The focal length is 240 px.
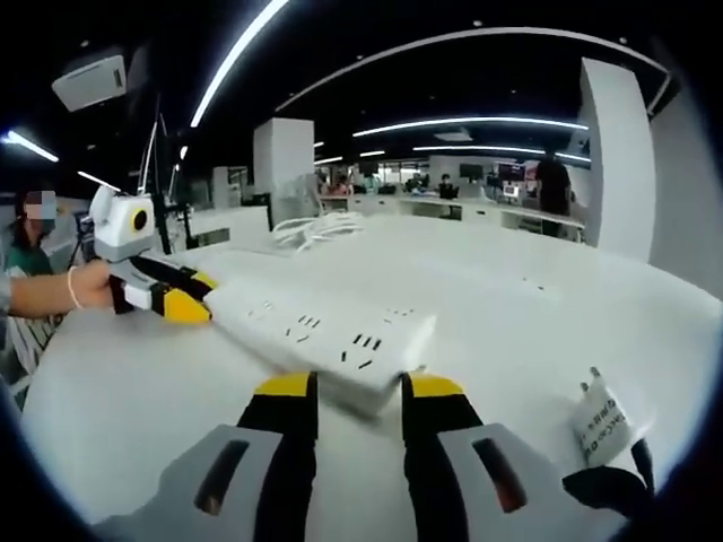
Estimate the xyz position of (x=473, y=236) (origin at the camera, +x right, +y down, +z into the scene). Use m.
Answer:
(0.292, -0.086, 0.556)

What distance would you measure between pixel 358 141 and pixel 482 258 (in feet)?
17.94

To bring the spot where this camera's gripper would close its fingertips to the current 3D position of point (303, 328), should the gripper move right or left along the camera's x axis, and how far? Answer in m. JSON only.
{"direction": "left", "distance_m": 0.049}

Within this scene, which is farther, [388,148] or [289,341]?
[388,148]

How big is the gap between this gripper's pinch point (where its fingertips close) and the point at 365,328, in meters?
0.03

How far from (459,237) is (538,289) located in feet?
1.01

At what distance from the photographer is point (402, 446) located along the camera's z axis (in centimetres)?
9.3

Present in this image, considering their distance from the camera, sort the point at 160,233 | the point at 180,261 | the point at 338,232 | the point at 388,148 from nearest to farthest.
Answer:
the point at 180,261, the point at 338,232, the point at 160,233, the point at 388,148

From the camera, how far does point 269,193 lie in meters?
4.33

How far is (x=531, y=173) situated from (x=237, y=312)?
17.007 ft

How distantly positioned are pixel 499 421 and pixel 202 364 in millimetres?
205

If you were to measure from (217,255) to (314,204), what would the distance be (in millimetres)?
3199

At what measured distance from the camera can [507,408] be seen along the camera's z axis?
0.10 meters

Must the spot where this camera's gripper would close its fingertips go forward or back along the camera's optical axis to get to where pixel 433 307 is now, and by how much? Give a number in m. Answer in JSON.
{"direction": "forward", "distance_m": 0.099}

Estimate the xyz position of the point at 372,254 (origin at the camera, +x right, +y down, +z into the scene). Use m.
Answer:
(0.022, -0.027, 0.411)

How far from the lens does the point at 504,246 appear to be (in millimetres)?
456

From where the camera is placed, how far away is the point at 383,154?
4897mm

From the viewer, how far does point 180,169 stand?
1.21 m

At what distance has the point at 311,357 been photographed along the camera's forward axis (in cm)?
12.7

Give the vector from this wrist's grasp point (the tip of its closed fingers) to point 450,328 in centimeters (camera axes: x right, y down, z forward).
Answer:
(6.7, -0.6, 6.3)

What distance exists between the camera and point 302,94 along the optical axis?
320.4 cm

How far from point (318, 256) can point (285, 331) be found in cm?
26.6

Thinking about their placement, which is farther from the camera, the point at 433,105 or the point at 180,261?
the point at 433,105

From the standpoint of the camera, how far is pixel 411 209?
2740 mm

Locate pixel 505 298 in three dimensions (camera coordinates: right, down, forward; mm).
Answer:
(166, 32, 234)

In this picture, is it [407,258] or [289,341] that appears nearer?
[289,341]

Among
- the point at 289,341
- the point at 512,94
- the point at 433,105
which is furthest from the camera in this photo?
the point at 433,105
